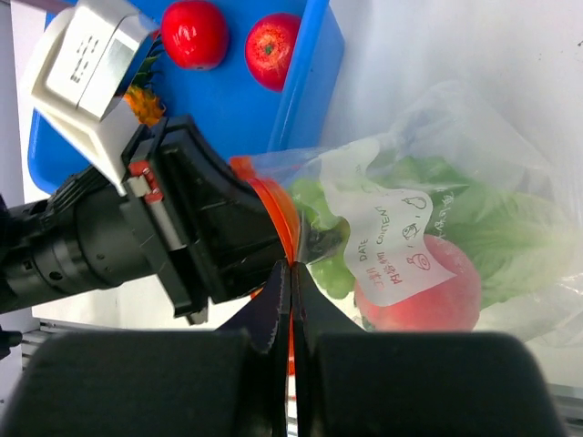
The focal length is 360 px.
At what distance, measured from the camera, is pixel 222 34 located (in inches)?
16.86

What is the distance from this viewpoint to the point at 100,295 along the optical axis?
24.56 inches

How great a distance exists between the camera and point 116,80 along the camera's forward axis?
0.140 metres

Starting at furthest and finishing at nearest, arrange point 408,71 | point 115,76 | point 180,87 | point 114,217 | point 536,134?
point 180,87 → point 408,71 → point 536,134 → point 114,217 → point 115,76

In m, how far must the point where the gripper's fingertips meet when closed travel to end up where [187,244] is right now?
0.058

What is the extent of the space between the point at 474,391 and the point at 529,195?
13.60 inches

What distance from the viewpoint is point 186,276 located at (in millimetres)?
187

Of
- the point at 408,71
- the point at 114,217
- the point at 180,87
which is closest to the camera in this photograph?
the point at 114,217

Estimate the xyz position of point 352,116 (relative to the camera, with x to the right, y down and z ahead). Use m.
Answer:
(0.063, -0.116, 0.391)

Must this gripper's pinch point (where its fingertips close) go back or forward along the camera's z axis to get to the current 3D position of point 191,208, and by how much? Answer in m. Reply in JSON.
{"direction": "forward", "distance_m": 0.024}

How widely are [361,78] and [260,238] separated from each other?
0.264 metres

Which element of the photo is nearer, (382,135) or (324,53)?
(324,53)

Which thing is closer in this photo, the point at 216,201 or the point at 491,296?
the point at 216,201

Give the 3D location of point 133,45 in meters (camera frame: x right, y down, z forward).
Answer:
(-0.062, -0.068, 0.136)

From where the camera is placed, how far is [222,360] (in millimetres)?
33

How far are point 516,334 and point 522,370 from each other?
1.156 feet

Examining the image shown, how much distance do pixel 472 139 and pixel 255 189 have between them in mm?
244

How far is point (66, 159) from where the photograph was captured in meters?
0.501

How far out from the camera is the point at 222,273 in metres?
0.197

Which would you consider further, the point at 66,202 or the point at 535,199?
the point at 535,199

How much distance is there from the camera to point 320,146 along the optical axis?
412 millimetres

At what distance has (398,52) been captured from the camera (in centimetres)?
36.5

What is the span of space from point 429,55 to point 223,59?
26.0 centimetres

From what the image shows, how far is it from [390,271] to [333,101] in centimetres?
25.3

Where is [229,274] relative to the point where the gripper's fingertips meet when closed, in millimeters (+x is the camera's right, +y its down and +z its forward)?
(-36, 10, 53)

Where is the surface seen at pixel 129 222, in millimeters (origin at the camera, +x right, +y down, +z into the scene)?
(-75, 0, 161)

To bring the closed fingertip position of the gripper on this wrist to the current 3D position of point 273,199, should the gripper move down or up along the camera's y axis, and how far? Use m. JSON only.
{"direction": "up", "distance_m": 0.031}
